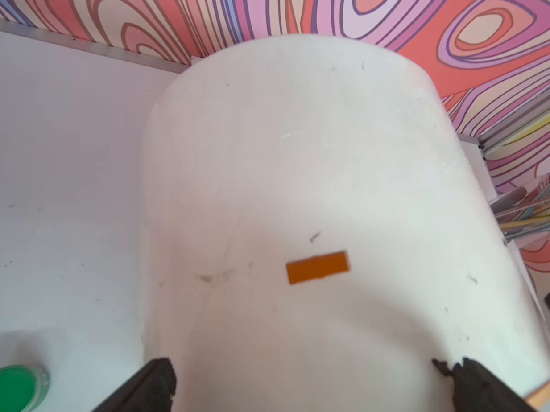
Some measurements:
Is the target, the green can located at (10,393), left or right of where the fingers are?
left
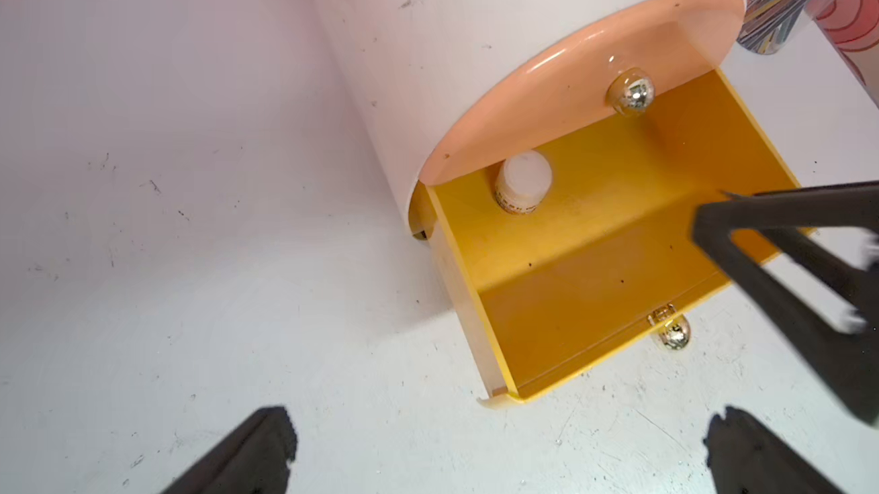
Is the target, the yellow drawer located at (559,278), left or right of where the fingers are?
right
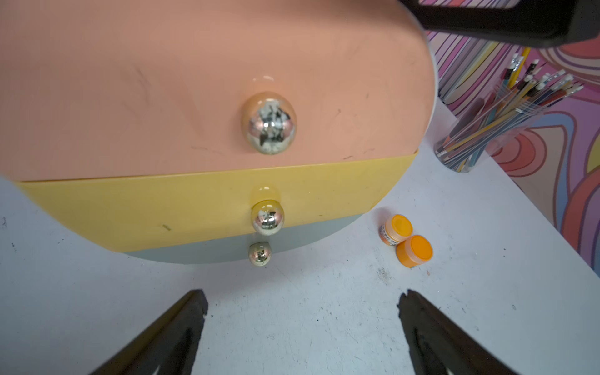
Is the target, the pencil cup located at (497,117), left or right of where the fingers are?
right
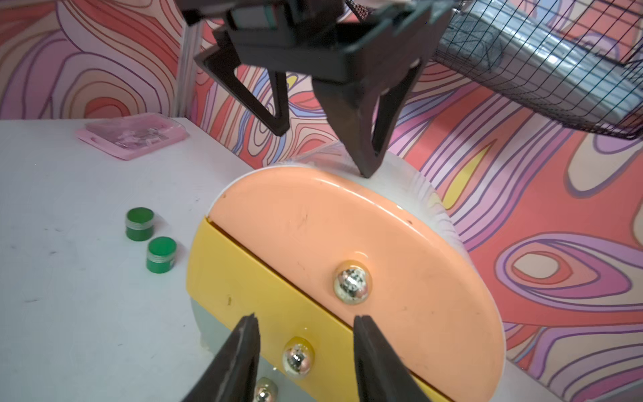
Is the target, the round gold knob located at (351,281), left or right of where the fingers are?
right
